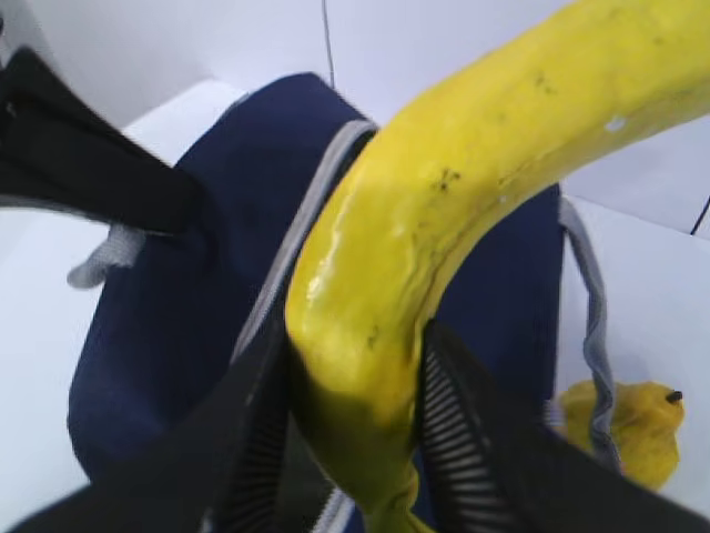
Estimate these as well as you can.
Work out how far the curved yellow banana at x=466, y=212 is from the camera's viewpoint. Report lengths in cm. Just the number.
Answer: 11.1
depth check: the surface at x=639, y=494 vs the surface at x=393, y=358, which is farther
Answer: surface at x=393, y=358
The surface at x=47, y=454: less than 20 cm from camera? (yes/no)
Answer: No.
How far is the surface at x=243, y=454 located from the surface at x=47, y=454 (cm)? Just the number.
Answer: 40.8
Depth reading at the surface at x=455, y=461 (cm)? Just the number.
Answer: 8.7
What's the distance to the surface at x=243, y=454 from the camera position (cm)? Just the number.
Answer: 7.6
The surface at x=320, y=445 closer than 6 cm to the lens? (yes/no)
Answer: No.
